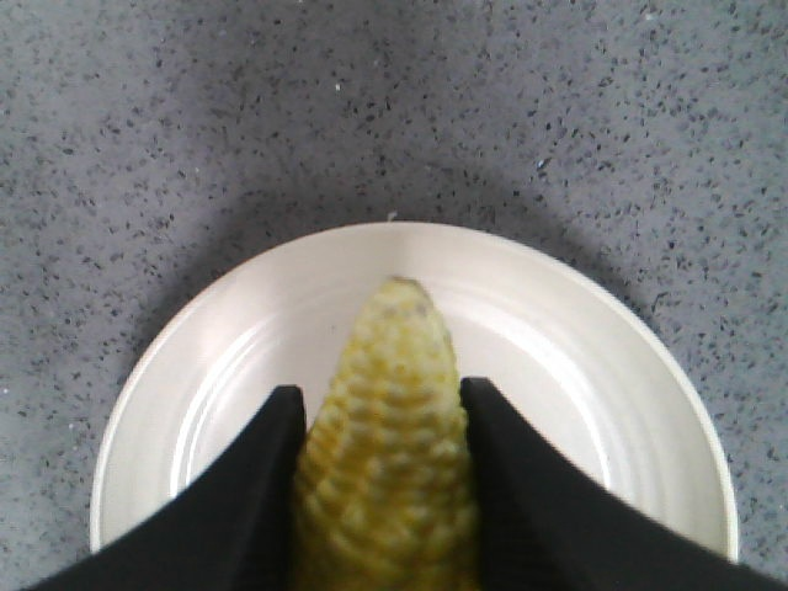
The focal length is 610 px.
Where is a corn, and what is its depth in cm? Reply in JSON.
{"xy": [384, 501], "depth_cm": 8.8}
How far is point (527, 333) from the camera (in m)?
0.19
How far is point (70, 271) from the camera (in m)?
0.22
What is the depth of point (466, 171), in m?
0.20
